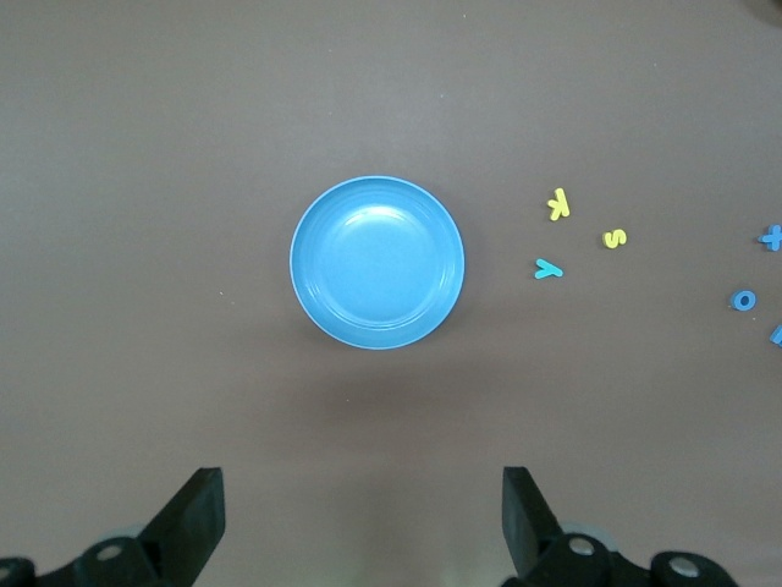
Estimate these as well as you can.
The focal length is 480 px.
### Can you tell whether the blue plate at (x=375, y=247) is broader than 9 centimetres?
Yep.

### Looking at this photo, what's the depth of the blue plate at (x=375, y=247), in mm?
552

